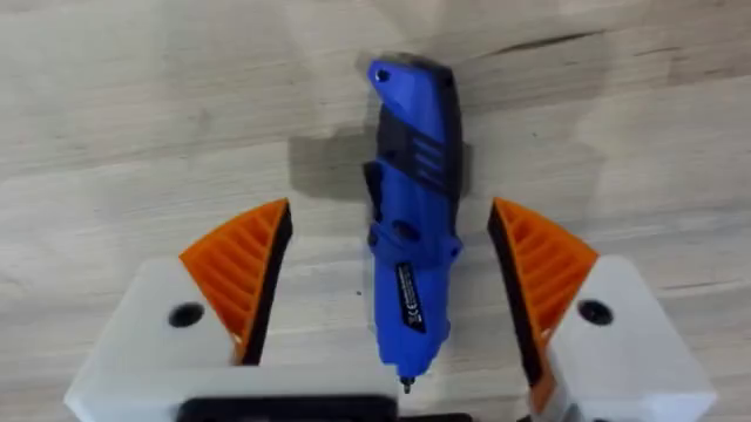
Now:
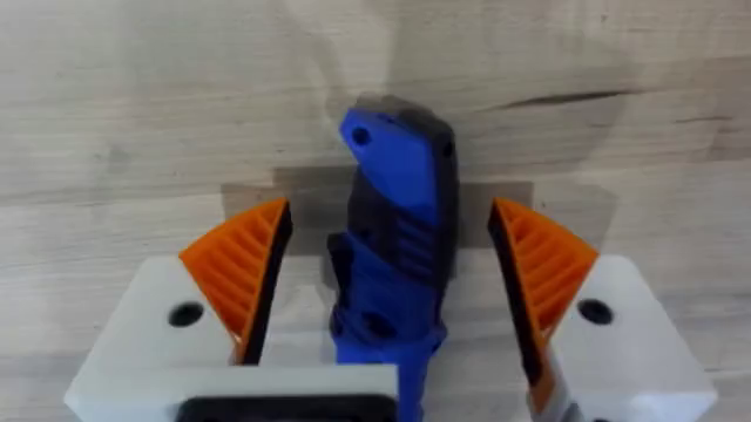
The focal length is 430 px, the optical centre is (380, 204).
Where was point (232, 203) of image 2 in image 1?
[294, 147]
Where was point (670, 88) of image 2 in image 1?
[626, 27]
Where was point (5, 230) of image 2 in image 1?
[123, 182]
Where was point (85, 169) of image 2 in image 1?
[181, 128]
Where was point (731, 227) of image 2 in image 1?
[700, 144]
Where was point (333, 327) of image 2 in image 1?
[371, 241]
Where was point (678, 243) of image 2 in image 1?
[655, 161]
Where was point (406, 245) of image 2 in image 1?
[422, 160]
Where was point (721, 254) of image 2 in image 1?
[695, 169]
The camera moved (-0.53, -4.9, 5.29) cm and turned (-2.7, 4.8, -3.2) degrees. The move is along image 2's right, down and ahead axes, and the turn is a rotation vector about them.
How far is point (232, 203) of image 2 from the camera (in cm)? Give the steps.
Match in image 1: (294, 147)
Lens distortion: small
Without the rotation = (294, 147) rotated by (2.7, -4.8, 3.2) degrees = (259, 119)
Shift in y = 119 - 203 = -84 px
Pixels from centre = 119 - 204 = -85 px
Depth = (focal length * move down - pixels from centre * move ahead) / shift = (430 * (-4.9) - (-85) * 5.29) / (-84) = (-2107 - (-449.65)) / (-84) = -1657.35 / (-84) = 19.7 cm
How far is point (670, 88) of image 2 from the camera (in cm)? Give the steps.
Match in image 1: (626, 27)
Lens distortion: small
Without the rotation = (626, 27) rotated by (2.7, -4.8, 3.2) degrees = (594, 24)
Shift in x = 594 - 670 = -76 px
Pixels from centre = 594 - 380 = 214 px
Depth = (focal length * move right - pixels from centre * move ahead) / shift = (430 * (-0.53) - 214 * 5.29) / (-76) = (-227.9 - 1132.06) / (-76) = -1359.96 / (-76) = 17.9 cm
